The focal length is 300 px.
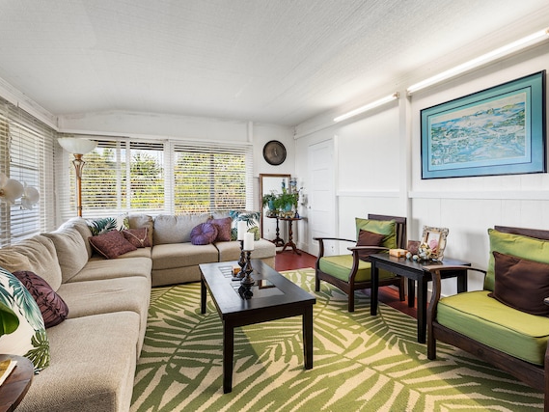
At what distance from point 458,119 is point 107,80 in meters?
3.87

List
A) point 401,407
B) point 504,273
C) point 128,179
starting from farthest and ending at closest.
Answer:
point 128,179 → point 504,273 → point 401,407

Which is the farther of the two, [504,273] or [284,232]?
[284,232]

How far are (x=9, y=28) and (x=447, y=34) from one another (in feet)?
11.1

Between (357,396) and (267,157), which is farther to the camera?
(267,157)

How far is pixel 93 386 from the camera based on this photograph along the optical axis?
1.26 meters

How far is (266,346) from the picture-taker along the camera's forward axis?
2376 mm

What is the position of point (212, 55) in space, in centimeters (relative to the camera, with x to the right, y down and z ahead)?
(-60, -147, 296)

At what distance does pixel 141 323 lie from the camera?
214cm

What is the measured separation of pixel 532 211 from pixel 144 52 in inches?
145

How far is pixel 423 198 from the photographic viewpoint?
3.33m

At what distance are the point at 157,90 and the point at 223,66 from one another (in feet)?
4.15

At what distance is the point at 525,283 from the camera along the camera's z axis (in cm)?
190

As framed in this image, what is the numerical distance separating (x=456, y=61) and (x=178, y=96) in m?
3.42

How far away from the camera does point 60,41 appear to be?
99.3 inches

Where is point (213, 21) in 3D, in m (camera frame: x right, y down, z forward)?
(-0.47, -1.44, 2.37)

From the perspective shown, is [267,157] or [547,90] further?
[267,157]

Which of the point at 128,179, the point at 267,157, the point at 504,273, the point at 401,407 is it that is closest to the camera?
the point at 401,407

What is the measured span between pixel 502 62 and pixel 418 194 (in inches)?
56.1

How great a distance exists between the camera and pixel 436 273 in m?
2.17

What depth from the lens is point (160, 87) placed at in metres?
3.89

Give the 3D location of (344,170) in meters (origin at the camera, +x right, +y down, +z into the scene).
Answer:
(1.12, -0.56, 4.71)

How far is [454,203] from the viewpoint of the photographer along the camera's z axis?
3006 mm
